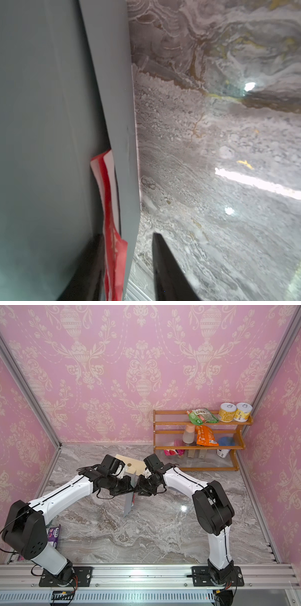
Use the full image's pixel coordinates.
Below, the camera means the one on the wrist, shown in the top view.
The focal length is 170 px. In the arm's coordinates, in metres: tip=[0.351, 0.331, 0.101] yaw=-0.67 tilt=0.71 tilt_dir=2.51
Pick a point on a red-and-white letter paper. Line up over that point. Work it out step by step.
Red-and-white letter paper: at (109, 208)
Going straight down, the gripper lands at: (191, 170)
Gap right in the picture ≈ -0.015 m
Gap up in the picture ≈ 0.015 m (measured parallel to the ground, though from here the point appears below the landing spot)
Picture right, in the arm's axes = (cos(yaw), sin(yaw)) = (cos(-0.67), sin(-0.67)) = (0.784, -0.621)
Picture up, in the arm's axes = (-sin(yaw), cos(yaw)) = (0.621, 0.784)
Move = gap right × picture right + gap up × picture up = -0.015 × (0.784, -0.621) + 0.015 × (0.621, 0.784) = (-0.002, 0.021) m
New position = tip + move = (0.351, 0.331) + (-0.002, 0.021) = (0.349, 0.352) m
Distance to move = √((-0.002)² + 0.021²) = 0.021 m
Lined up before the move (within 0.02 m)? 0.021 ≥ 0.02, so no
